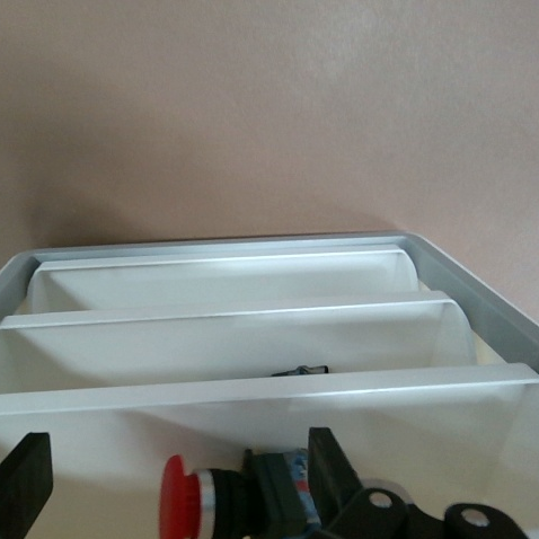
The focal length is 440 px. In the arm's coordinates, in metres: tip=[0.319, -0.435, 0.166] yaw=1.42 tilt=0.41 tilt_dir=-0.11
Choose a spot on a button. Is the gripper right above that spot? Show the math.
Button: pixel (218, 501)
Where the gripper would land: (183, 416)
Error right in the picture ≈ 0.013 m
Error up in the picture ≈ -0.023 m
Picture right, in the arm's axes = (cos(yaw), sin(yaw)) = (cos(1.42), sin(1.42)) = (0.150, 0.989)
Picture up, in the arm's axes = (-sin(yaw), cos(yaw)) = (-0.989, 0.150)
Move = error right × picture right + error up × picture up = 0.013 × (0.150, 0.989) + (-0.023) × (-0.989, 0.150) = (0.025, 0.009) m
New position = tip + move = (0.319, -0.435) + (0.025, 0.009) = (0.344, -0.426) m
Distance to move = √(0.025² + 0.009²) = 0.027 m
Lined up (within 0.02 m)? 0.027 ≥ 0.02, so no
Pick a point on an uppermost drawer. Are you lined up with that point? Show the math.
Uppermost drawer: pixel (241, 396)
Where the gripper would land: (183, 416)
Error right in the picture ≈ 0.024 m
Error up in the picture ≈ 0.008 m
Picture right, in the arm's axes = (cos(yaw), sin(yaw)) = (cos(1.42), sin(1.42)) = (0.150, 0.989)
Picture up, in the arm's axes = (-sin(yaw), cos(yaw)) = (-0.989, 0.150)
Move = error right × picture right + error up × picture up = 0.024 × (0.150, 0.989) + 0.008 × (-0.989, 0.150) = (-0.004, 0.025) m
New position = tip + move = (0.319, -0.435) + (-0.004, 0.025) = (0.315, -0.410) m
Distance to move = √((-0.004)² + 0.025²) = 0.025 m
Lined up (within 0.02 m)? 0.025 ≥ 0.02, so no
